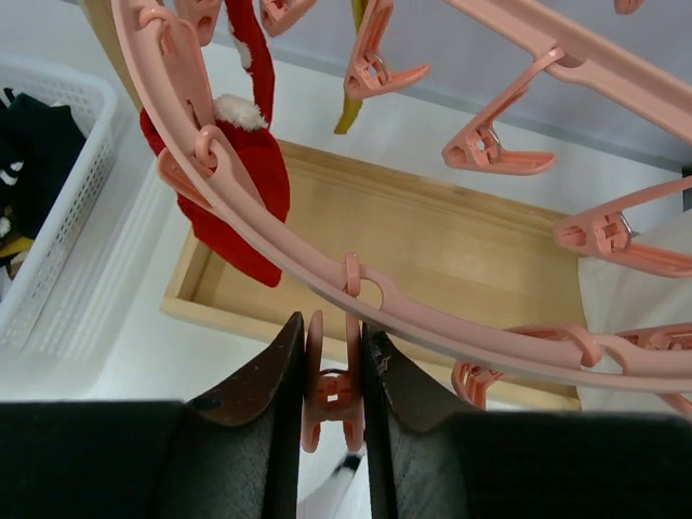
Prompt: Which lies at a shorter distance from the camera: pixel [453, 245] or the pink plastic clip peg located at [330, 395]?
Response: pink plastic clip peg located at [330, 395]

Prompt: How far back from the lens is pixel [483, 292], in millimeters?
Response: 528

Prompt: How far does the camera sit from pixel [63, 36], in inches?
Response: 23.9

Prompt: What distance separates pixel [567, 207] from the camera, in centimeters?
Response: 58.7

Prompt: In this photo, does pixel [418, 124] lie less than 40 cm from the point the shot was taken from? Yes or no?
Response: No.

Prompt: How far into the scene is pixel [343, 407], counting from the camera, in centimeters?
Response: 11.9

